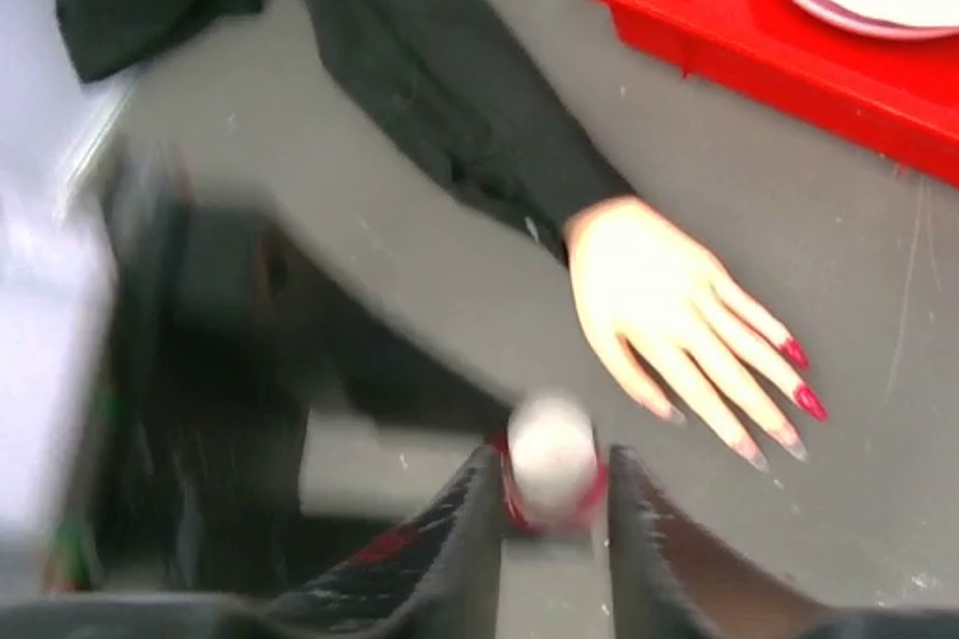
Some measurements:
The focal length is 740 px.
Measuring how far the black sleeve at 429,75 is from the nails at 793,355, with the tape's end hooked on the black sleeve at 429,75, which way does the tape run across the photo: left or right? right
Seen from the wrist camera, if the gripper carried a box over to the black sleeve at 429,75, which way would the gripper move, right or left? left
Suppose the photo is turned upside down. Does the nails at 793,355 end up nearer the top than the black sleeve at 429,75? yes
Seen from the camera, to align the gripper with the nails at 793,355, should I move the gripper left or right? right
